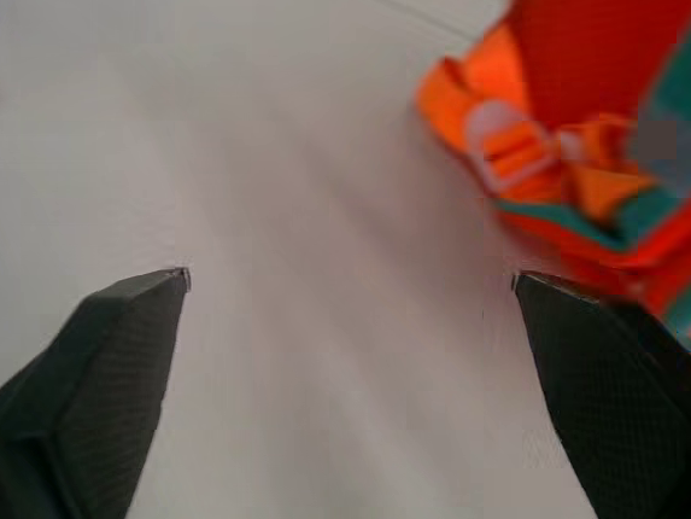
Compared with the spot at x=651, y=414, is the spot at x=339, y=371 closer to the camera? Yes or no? No
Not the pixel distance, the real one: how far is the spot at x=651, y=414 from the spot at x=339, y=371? 11.3 cm
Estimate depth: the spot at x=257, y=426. 14.7 cm
